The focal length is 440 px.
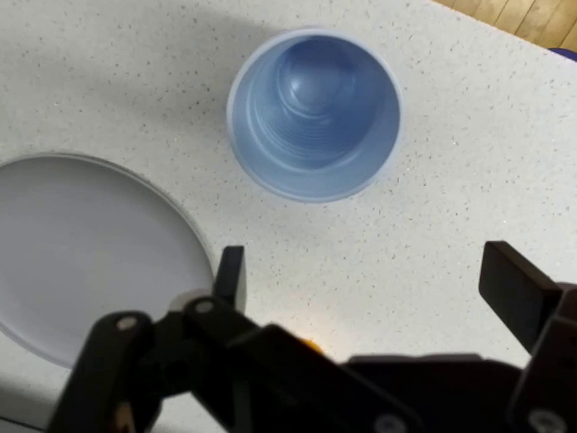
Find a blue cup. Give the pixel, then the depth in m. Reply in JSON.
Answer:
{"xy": [314, 115], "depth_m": 0.341}

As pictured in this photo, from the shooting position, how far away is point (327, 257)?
42.2 cm

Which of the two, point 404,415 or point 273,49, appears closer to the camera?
point 404,415

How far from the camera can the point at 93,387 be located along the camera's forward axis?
0.087m

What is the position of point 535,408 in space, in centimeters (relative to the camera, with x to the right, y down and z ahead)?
(4.1, 3.2, 7.4)

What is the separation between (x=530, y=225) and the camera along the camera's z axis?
391 mm

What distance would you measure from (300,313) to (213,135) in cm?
20.3

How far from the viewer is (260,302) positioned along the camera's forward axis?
453 millimetres

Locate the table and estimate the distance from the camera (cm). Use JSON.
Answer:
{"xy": [427, 216], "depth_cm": 39.5}

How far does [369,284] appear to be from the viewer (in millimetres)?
432

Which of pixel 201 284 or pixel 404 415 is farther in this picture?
pixel 201 284

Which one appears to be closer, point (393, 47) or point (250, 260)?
point (393, 47)

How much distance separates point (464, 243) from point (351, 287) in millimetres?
112

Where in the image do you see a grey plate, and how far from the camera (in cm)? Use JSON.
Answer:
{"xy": [73, 252], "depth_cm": 43.6}

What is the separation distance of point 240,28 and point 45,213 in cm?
25.5

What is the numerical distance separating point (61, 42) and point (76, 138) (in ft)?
0.260

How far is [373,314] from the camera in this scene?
44.9 cm

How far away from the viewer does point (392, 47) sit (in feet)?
1.091

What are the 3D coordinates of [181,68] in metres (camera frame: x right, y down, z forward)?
(-0.086, -0.119, 0.351)

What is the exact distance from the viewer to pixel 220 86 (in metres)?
0.355
